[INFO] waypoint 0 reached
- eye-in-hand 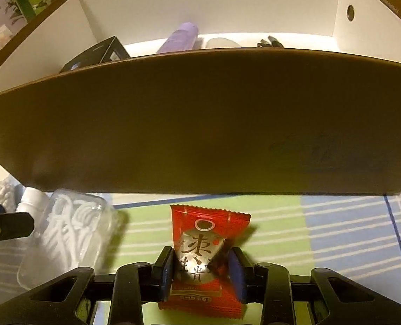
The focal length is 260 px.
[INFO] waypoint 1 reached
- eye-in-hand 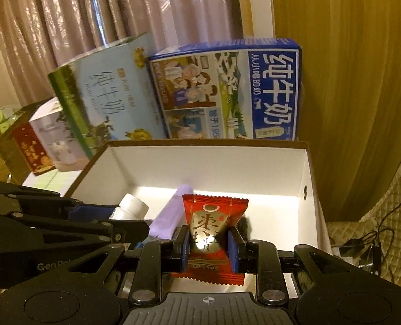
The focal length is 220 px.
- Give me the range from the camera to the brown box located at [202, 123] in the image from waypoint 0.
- The brown box located at [202, 123] in the image from waypoint 0 has a depth from the camera of 5.1 inches.
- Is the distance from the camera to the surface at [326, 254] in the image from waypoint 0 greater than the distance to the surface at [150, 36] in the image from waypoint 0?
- no
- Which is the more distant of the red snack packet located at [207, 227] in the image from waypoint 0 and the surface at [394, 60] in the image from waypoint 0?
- From the camera's viewpoint, the farther of the red snack packet located at [207, 227] in the image from waypoint 0 and the surface at [394, 60] in the image from waypoint 0 is the surface at [394, 60] in the image from waypoint 0.
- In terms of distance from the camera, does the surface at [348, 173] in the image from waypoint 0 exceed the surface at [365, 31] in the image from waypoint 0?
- no
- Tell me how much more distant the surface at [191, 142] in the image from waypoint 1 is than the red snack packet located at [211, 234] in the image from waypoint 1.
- Compared with the red snack packet located at [211, 234] in the image from waypoint 1, the surface at [191, 142] in the image from waypoint 1 is farther from the lens by 8.3 inches.
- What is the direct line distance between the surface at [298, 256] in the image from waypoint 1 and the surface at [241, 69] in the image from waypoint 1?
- The surface at [241, 69] in the image from waypoint 1 lies at a distance from the surface at [298, 256] in the image from waypoint 1 of about 14.1 inches.
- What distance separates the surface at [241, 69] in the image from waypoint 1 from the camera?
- From the lens, the surface at [241, 69] in the image from waypoint 1 is about 14.5 inches away.
